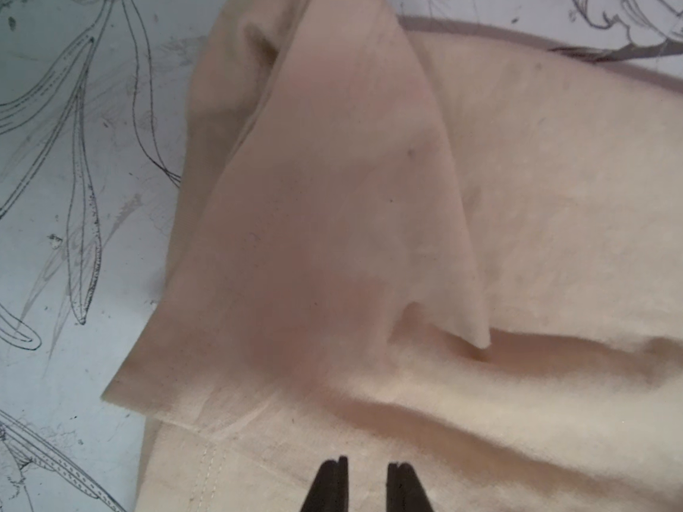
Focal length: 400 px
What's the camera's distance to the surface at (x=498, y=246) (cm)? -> 12.3
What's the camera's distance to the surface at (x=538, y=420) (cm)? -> 12.2
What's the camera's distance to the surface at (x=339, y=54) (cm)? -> 12.9
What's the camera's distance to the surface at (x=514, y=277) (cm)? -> 12.2
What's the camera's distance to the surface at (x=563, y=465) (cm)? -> 12.5
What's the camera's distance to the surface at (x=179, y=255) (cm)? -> 14.8
